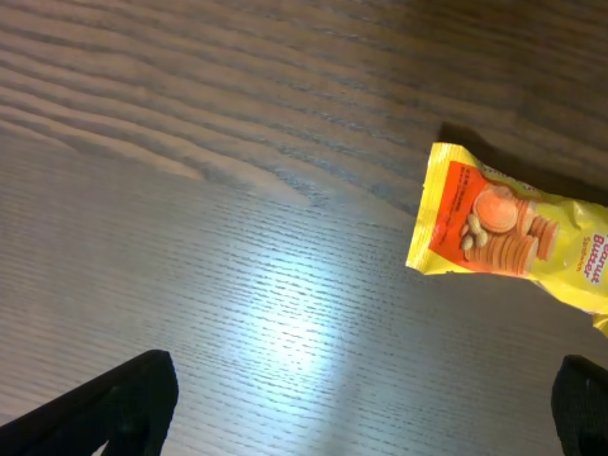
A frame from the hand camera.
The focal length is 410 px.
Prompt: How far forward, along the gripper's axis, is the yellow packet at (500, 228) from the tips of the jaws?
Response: I'd say 0.098 m.

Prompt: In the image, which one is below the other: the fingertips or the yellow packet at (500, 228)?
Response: The fingertips appear below the yellow packet at (500, 228) in the image.

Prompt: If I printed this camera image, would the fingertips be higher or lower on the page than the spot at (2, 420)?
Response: In the camera image, the fingertips appear higher than the spot at (2, 420).

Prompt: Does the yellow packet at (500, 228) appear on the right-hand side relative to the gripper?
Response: Yes.

